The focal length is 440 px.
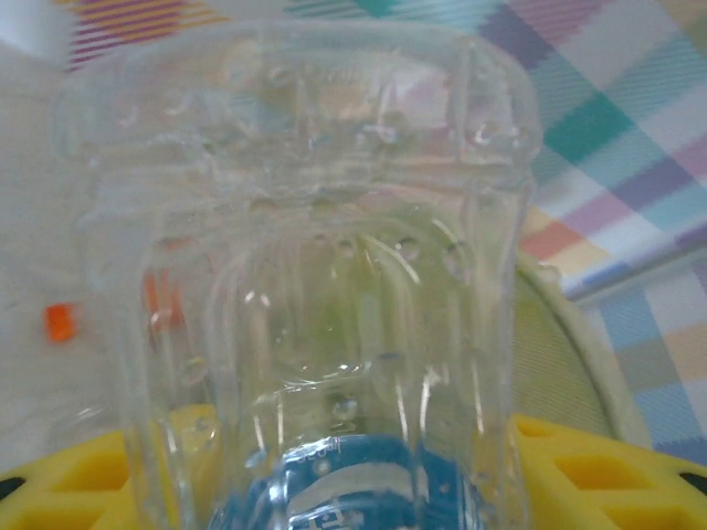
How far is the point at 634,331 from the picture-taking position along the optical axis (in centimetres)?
81.6

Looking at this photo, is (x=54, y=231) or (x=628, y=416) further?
(x=54, y=231)

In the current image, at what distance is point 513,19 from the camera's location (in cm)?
44.4

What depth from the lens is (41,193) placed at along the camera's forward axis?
42.0 cm

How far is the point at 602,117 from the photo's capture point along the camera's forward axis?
1.785 ft

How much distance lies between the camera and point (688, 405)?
0.71 metres

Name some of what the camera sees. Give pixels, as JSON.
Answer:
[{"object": "clear blue-label bottle", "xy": [309, 277]}]

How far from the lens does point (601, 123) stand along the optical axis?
1.806ft

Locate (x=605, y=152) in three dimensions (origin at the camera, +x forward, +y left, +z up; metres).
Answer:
(0.591, -0.356, 0.156)

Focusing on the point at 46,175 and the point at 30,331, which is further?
the point at 46,175

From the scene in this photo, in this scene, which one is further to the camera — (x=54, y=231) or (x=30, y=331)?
(x=54, y=231)

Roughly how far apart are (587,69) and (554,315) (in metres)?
0.33

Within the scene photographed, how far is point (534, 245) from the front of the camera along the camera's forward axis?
2.525 feet

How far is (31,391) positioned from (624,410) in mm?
453

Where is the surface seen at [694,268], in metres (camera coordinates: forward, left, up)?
(0.767, -0.621, -0.004)

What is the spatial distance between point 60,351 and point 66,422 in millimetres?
60

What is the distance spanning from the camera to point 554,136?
568mm

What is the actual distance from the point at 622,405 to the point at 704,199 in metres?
0.55
